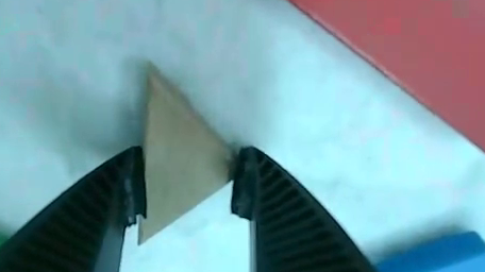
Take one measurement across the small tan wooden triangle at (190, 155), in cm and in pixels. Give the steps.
Real span ≈ 2.2 cm
Edge pixels: (143, 154), (233, 157)
Span in the image = √((233 - 143)² + (157 - 154)²) = 90 px
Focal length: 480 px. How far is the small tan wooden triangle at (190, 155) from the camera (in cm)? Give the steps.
Depth = focal length × real span / span in the image = 480 × 2.2 / 90 = 11.7 cm
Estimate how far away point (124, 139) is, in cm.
12.1
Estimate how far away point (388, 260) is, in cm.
13.3
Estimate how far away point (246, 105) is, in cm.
11.8
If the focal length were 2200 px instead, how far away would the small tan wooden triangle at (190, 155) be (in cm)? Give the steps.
Depth = focal length × real span / span in the image = 2200 × 2.2 / 90 = 53.8 cm
